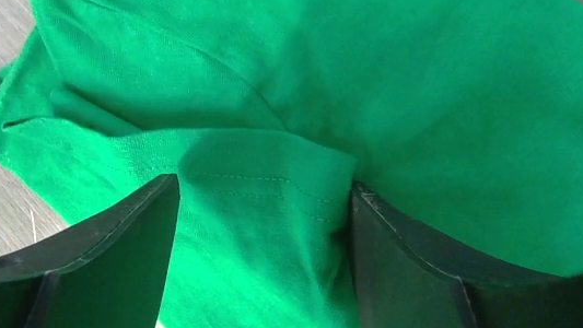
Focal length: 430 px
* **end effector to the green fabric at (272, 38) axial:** 3.6 centimeters
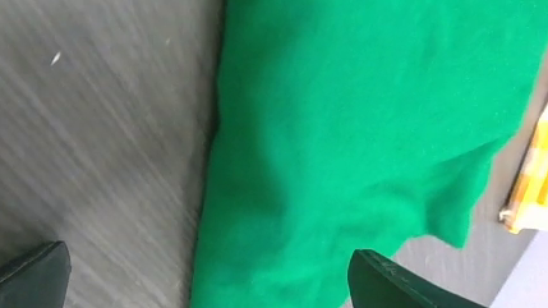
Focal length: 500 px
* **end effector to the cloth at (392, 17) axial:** 6.9 centimeters
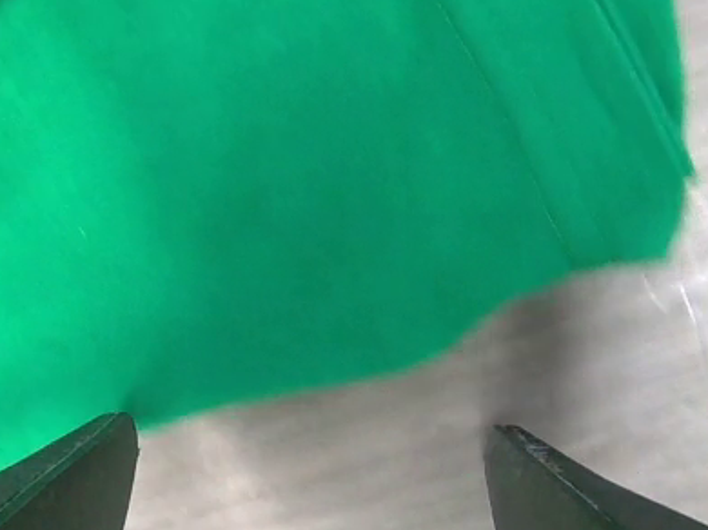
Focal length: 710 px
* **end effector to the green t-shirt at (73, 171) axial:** 4.8 centimeters
